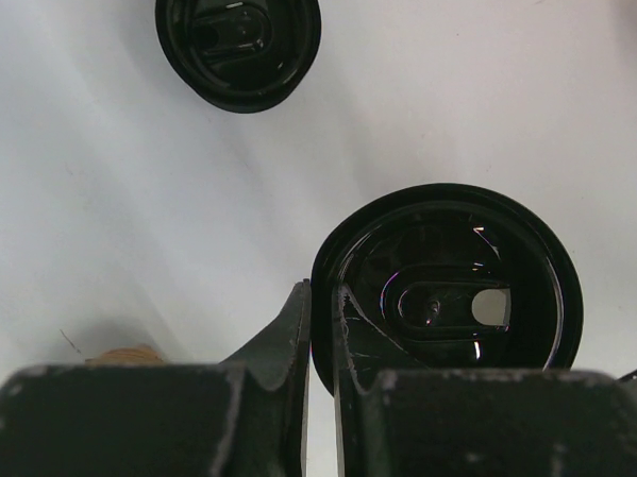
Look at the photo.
[request] Find the distance between point (143, 97) and the camera. Reply in plain English.
[reply] About 29.8 cm from the camera.
[request] Along the viewing direction, how far away is point (601, 43)? Reply in plain English.
[reply] It's 33.2 cm away.
[request] Between point (367, 297) and point (160, 288), which is at greater depth? Reply in plain English.
[reply] point (160, 288)
